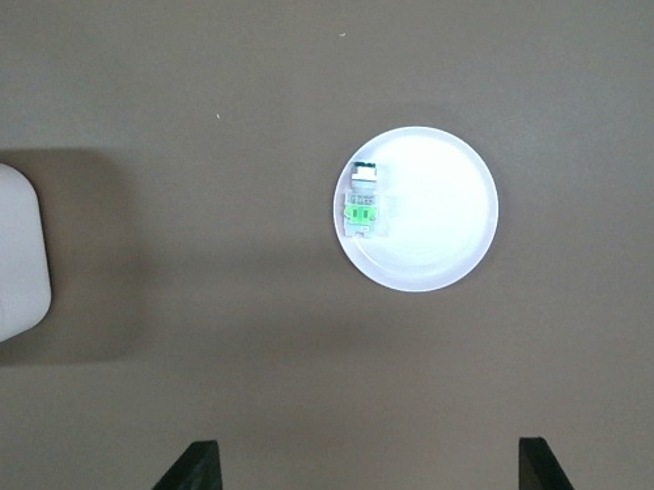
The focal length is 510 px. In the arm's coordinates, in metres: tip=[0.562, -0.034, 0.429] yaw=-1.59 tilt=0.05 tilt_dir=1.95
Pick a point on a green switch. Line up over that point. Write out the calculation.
Green switch: pixel (362, 201)
Going straight down, the gripper lands at: (406, 266)
Error right in the picture ≈ -0.046 m
Error up in the picture ≈ 0.076 m
Picture right, in the arm's axes = (cos(yaw), sin(yaw)) = (cos(-1.59), sin(-1.59)) = (-0.019, -1.000)
Picture up, in the arm's axes = (-sin(yaw), cos(yaw)) = (1.000, -0.019)
Move = error right * picture right + error up * picture up = -0.046 * (-0.019, -1.000) + 0.076 * (1.000, -0.019) = (0.077, 0.045) m
Goal = tip + move = (0.562, -0.034) + (0.077, 0.045) = (0.639, 0.011) m
Distance to move = sqrt(0.077^2 + 0.045^2) = 0.089 m
Lined up to begin with (within 0.02 m)? 0.089 >= 0.02, so no
